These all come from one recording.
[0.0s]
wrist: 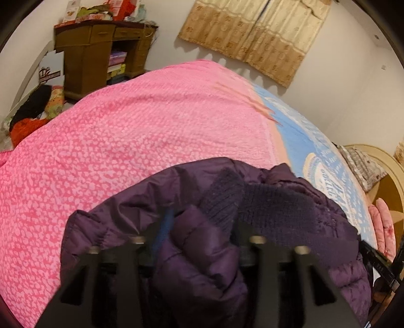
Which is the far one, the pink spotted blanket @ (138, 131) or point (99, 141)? the pink spotted blanket @ (138, 131)
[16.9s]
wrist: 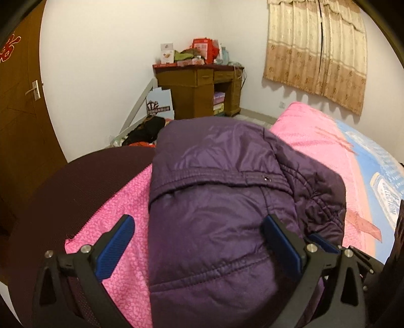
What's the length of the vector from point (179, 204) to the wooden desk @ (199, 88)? 1.355 m
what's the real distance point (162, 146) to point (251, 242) 0.127 m
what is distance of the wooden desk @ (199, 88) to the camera 1.226 m
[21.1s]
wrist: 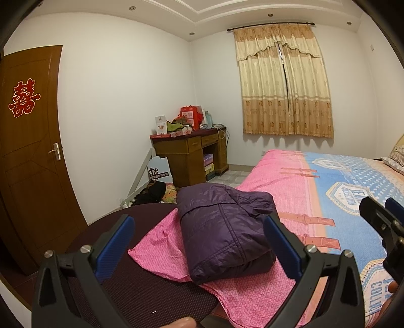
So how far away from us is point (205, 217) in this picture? 0.304 m
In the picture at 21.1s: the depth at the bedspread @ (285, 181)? 0.666 m
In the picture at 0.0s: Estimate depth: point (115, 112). 0.164 m
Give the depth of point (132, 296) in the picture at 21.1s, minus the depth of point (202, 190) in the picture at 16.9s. 0.095 m
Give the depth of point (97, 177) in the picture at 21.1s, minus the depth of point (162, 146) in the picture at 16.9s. 1.105 m
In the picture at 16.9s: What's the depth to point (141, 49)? 1.033 m
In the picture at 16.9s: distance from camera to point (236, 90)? 1.763 m
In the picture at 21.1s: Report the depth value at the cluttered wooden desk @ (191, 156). 1.696 m
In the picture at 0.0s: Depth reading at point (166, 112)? 0.204 m
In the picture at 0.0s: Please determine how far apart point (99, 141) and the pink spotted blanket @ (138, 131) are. 0.047 m
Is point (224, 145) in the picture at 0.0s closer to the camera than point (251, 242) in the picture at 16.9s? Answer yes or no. no
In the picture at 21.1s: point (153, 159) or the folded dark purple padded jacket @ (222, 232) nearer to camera the folded dark purple padded jacket @ (222, 232)
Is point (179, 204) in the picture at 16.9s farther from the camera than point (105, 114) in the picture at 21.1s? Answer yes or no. no
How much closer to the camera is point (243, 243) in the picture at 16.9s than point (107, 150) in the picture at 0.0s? 0.030 m
